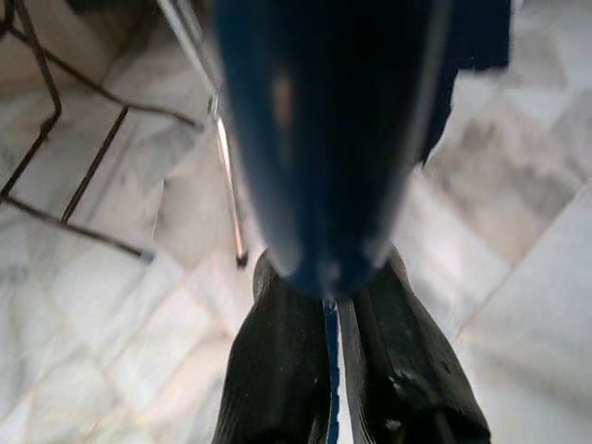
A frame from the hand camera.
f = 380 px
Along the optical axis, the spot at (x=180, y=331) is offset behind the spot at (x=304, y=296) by 0.78 metres.
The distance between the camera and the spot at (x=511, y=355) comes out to 0.70 metres.
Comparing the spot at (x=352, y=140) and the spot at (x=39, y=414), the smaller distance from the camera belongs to the spot at (x=352, y=140).
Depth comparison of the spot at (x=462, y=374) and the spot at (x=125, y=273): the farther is the spot at (x=125, y=273).
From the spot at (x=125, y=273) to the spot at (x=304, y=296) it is 1.00 metres.
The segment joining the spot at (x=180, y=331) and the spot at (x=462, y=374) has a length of 0.87 metres.
